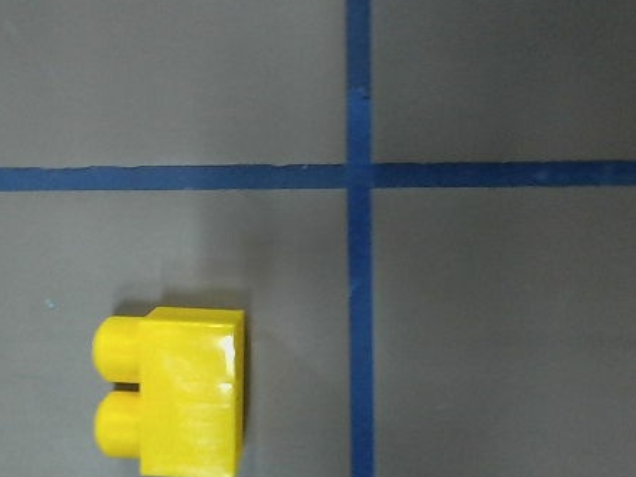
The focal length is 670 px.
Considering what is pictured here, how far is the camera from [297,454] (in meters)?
0.281

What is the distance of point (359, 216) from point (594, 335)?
0.108 metres

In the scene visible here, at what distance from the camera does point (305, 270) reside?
0.275 m

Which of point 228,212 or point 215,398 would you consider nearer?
point 215,398

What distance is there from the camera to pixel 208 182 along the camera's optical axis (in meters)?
0.271

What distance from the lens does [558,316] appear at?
0.913ft

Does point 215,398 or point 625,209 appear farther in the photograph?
point 625,209

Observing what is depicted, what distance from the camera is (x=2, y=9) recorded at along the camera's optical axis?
26.6 centimetres

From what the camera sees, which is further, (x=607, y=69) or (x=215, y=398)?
(x=607, y=69)

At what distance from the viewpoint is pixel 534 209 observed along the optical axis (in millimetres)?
275

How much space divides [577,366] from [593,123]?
0.098 meters

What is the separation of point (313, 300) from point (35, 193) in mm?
123

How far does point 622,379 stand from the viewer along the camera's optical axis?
0.281 m

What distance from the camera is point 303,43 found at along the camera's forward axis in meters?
0.268

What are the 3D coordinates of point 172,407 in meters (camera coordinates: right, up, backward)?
(-0.054, -0.063, -0.244)

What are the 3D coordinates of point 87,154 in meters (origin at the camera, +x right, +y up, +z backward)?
(-0.094, 0.034, -0.270)

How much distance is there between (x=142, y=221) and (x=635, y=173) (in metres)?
0.198

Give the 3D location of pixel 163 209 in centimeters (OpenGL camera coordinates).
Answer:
(-6.3, 1.2, -27.2)

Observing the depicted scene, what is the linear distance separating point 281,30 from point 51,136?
0.103m

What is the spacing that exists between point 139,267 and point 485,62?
16.1 centimetres

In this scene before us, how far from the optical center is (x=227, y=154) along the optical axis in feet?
0.889
